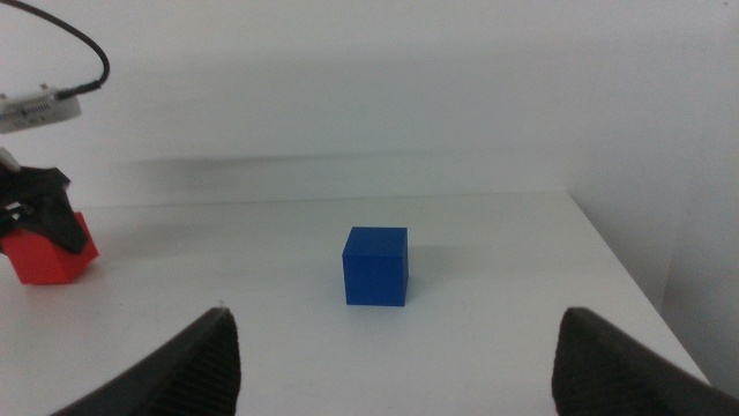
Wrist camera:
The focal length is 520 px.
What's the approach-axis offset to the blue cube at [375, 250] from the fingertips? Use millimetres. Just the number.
287

